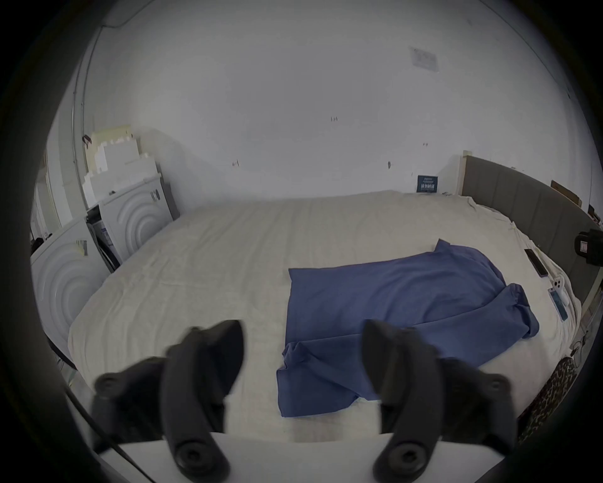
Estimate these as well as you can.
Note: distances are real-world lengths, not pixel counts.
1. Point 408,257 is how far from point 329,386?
40 centimetres
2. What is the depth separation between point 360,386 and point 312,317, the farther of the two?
13 centimetres
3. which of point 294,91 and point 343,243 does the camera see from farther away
point 294,91
